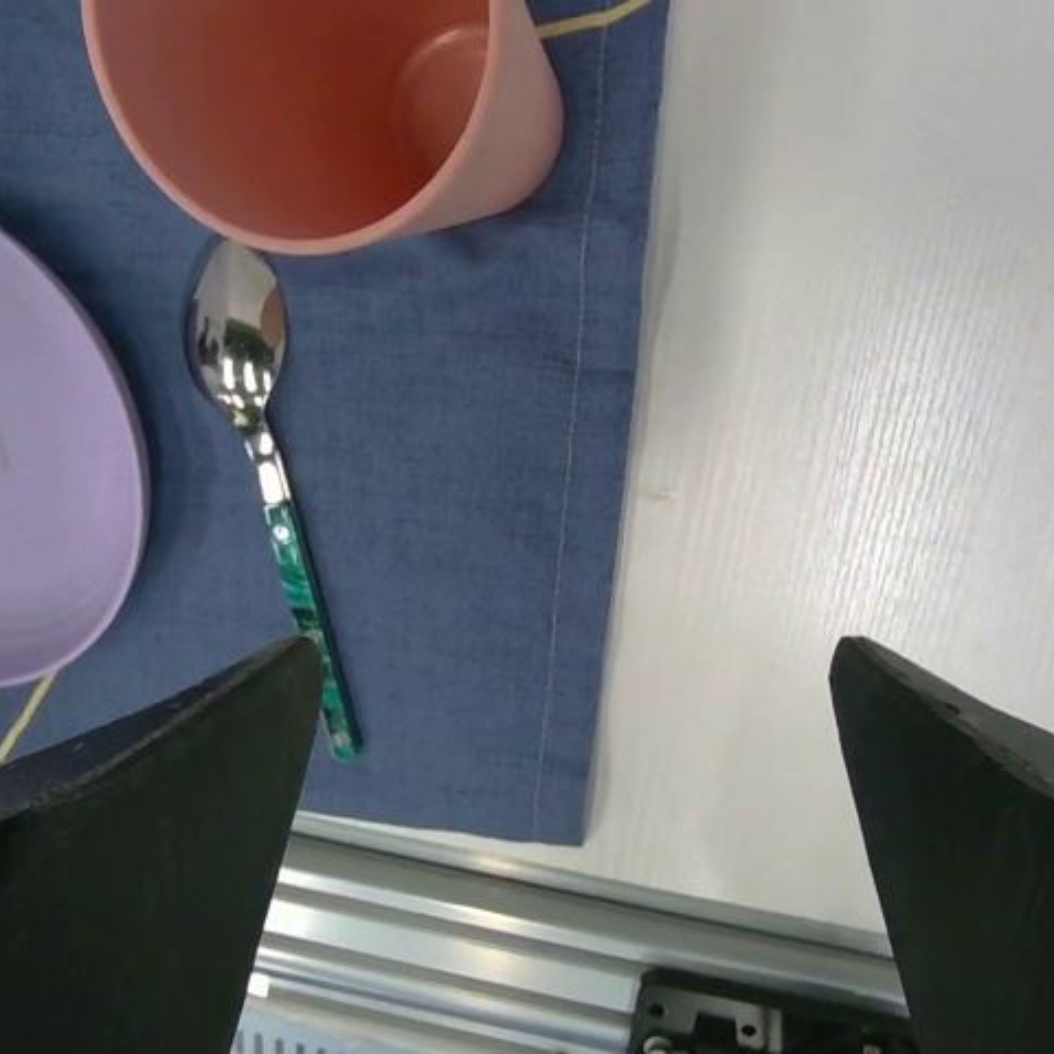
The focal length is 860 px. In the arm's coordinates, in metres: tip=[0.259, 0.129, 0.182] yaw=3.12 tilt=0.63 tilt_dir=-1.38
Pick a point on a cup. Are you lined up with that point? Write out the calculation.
Cup: pixel (312, 113)
Where the gripper would land if lowered straight down: (650, 471)
Error right in the image ~ -0.094 m
Error up in the image ~ 0.111 m
Image right, in the arm's axes = (cos(yaw), sin(yaw)) = (cos(3.12), sin(3.12)) = (-1.000, 0.022)
Image up, in the arm's axes = (-sin(yaw), cos(yaw)) = (-0.022, -1.000)
Move = error right * image right + error up * image up = -0.094 * (-1.000, 0.022) + 0.111 * (-0.022, -1.000) = (0.092, -0.113) m
New position = tip + move = (0.259, 0.129) + (0.092, -0.113) = (0.351, 0.016) m
Distance to move = sqrt(0.092**2 + (-0.113)**2) = 0.146 m
Lined up (within 0.02 m)? 0.146 >= 0.02, so no
